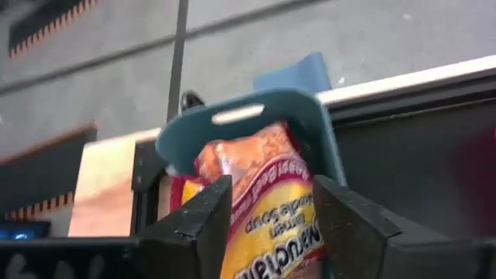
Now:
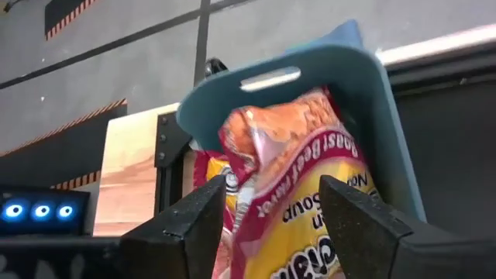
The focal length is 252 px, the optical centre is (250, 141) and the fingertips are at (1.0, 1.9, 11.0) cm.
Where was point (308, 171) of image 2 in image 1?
[266, 192]
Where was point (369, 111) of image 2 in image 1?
[319, 141]
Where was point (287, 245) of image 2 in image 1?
[249, 251]
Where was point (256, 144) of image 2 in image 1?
[224, 171]
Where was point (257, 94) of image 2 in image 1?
[226, 127]
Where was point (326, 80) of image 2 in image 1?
[285, 115]
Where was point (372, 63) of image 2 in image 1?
[317, 105]
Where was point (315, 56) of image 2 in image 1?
[274, 97]
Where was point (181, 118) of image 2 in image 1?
[160, 147]
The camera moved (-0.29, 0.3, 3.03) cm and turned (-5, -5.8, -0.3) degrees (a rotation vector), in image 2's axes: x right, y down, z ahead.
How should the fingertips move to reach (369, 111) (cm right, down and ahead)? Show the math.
Same point in image 1: (319, 141)
Lens distortion: small
Corrected for the turn = (319, 141) rotated by (5, 5.8, 0.3) degrees = (348, 119)
Disparity in x = 348 − 369 = -21 px
Pixels from centre = 348 − 250 = 98 px
Depth = (focal length × move right − pixels from centre × move ahead) / disparity = (252 × (-0.29) − 98 × 3.03) / (-21) = (-73.08 − 296.94) / (-21) = -370.02 / (-21) = 17.6 cm
Right of the camera = (x − centre x) × depth / focal length = (369 − 250) × 17.6 / 252 = 8.3 cm
Down from the camera = (y − centre y) × depth / focal length = (111 − 141) × 17.6 / 252 = -2.1 cm
Offset = (right, down, depth) − fingertips = (8.3, -2.1, 17.6) − (1.0, 1.9, 11.0) = (7.3, -4.0, 6.6) cm
Would closing now pinch that exact spot? no
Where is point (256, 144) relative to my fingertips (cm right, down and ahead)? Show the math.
Same point in image 1: (224, 171)
Lens distortion: small
Corrected for the turn = (224, 171) rotated by (5, 5.8, 0.3) degrees = (250, 149)
Disparity in x = 250 − 256 = -6 px, too small to triangulate
Estimated depth ≈ 12.7 cm
Right of the camera = (x − centre x) × depth / focal length = (256 − 250) × 12.7 / 252 = 0.3 cm
Down from the camera = (y − centre y) × depth / focal length = (144 − 141) × 12.7 / 252 = 0.2 cm
Offset = (right, down, depth) − fingertips = (0.3, 0.2, 12.7) − (1.0, 1.9, 11.0) = (-0.7, -1.7, 1.7) cm
Would closing now pinch that exact spot? no
